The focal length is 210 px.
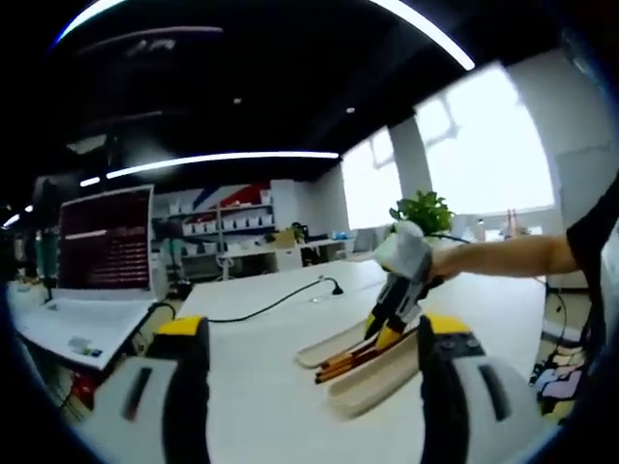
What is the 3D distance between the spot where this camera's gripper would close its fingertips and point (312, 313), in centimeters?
42.1

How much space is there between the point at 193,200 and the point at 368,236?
4213 millimetres

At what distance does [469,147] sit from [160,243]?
5878mm

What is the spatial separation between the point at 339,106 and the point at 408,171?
147.3 cm

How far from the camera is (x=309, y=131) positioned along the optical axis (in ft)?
11.490

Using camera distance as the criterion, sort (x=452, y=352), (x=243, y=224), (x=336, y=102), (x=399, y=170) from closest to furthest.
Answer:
1. (x=452, y=352)
2. (x=336, y=102)
3. (x=399, y=170)
4. (x=243, y=224)

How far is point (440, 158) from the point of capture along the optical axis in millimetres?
2320

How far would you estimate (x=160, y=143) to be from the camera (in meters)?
2.645

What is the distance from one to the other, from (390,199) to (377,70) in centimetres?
219.5

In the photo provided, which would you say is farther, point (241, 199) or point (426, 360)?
point (241, 199)

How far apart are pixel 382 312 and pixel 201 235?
16.476 feet

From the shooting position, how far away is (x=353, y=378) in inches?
8.40

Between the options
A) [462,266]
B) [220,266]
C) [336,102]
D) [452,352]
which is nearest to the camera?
[452,352]

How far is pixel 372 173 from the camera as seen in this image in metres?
3.717

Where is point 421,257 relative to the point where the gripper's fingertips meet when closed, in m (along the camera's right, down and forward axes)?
(0.152, -0.010, 0.131)

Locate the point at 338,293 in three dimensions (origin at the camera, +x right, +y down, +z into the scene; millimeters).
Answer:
(75, 210, 634)

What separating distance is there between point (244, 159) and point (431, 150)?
4.097m

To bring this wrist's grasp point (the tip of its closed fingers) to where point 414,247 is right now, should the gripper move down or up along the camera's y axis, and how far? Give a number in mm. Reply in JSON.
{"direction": "up", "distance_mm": 24}

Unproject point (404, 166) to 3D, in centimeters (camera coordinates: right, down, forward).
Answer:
(145.8, -101.1, 294.9)

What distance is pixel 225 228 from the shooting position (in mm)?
4626

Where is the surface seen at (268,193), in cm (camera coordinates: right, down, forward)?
(-122.7, -93.0, 519.8)

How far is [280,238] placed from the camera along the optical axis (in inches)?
125.69

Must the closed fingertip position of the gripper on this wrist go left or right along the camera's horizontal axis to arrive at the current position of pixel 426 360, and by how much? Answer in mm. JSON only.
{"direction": "right", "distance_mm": 57}

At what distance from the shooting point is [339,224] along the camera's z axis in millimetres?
4940

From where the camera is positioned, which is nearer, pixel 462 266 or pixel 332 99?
pixel 462 266

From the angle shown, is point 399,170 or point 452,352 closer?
point 452,352

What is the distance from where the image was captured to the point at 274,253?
2.987 metres
